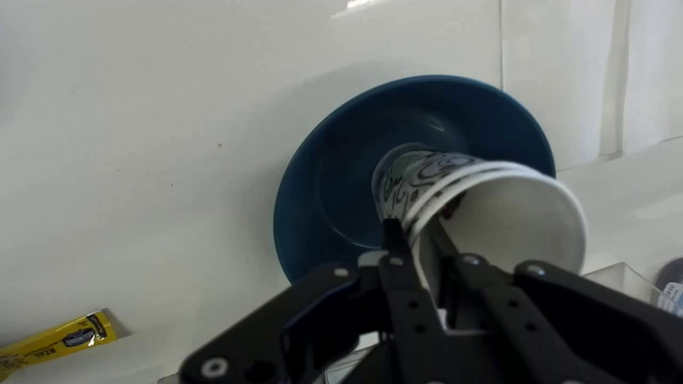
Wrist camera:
- Need depth of the yellow packet from the camera. I need it in inches. Answer in JSON.
- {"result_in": 12.3}
- Distance of the point at (491, 136) from the lens? I need it in inches. Answer in JSON.
- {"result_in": 10.0}
- Point to any cups, then give the depth in inches. Answer in JSON.
- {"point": [512, 218], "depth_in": 8.3}
